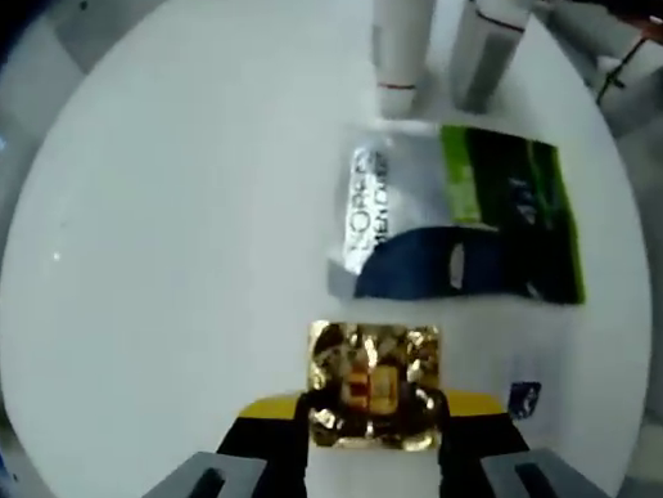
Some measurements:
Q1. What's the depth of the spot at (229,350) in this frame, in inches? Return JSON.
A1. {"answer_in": 5.3}

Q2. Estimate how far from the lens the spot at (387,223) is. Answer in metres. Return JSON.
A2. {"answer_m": 0.139}

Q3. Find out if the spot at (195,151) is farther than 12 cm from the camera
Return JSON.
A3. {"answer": true}

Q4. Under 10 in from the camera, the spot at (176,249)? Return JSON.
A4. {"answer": true}

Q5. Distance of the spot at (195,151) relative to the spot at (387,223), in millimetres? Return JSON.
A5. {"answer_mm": 155}

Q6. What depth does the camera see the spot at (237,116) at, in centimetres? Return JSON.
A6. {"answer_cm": 18.7}

